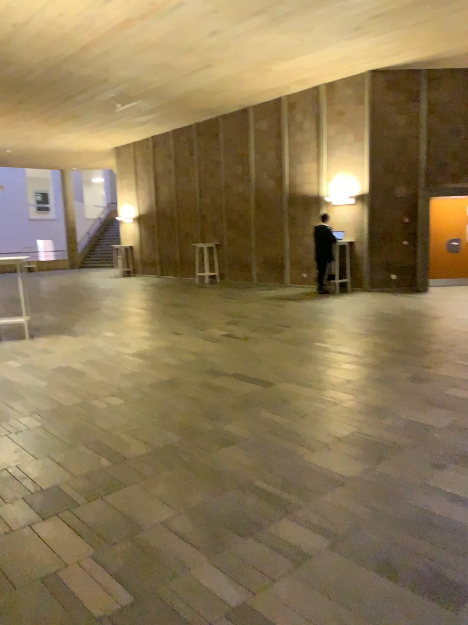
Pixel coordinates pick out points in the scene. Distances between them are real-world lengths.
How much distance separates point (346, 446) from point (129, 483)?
1.42 metres

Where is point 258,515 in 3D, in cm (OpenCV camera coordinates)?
(13, 106, 262)

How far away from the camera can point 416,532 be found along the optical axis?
8.07 feet

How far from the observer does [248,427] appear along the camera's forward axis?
383cm

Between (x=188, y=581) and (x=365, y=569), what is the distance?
746 millimetres

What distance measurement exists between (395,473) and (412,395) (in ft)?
4.98

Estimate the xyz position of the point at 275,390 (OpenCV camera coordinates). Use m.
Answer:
(0.39, 0.77, 4.73)

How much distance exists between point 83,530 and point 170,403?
1.94 meters

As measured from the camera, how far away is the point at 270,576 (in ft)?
7.03

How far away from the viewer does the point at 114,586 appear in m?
2.12

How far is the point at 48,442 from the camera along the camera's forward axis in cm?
368

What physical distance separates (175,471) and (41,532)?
0.85 meters

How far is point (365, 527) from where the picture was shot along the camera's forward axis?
250 centimetres

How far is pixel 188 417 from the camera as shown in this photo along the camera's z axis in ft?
13.4

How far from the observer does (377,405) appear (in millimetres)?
4227

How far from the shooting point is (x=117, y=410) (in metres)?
4.33

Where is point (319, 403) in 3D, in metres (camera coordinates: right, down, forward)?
(0.72, 0.81, 4.34)
